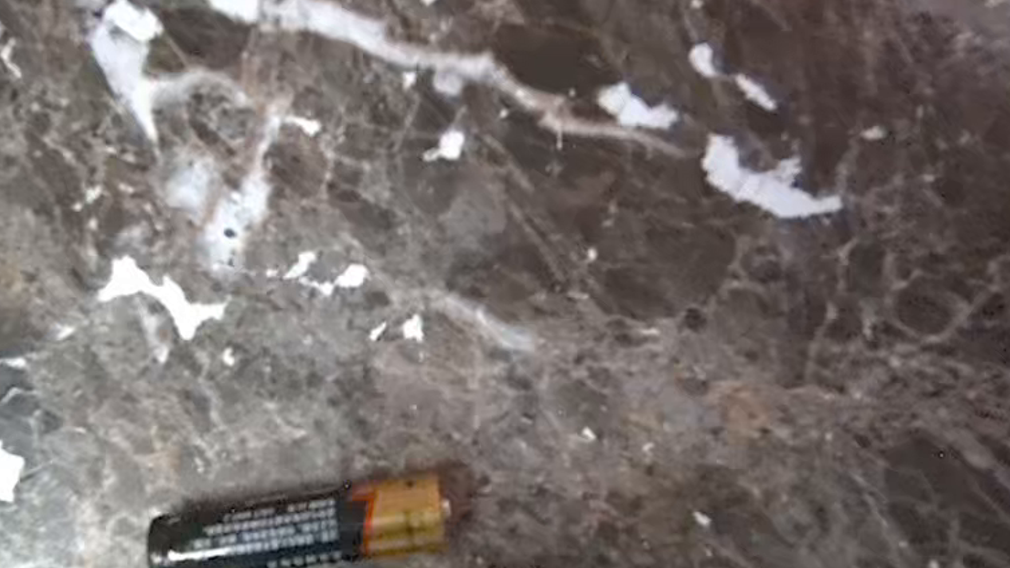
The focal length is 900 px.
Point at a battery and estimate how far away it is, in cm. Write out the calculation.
Location: (347, 521)
Edge pixels: (147, 550), (451, 509)
Apparent size = sqrt((451 - 147)^2 + (550 - 509)^2) = 307 px
Actual size: about 4.4 cm
Distance from the camera = focal length * actual size / apparent size = 900 * 4.4 / 307 = 12.9 cm
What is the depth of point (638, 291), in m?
0.137
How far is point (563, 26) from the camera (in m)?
0.140
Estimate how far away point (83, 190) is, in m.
0.142
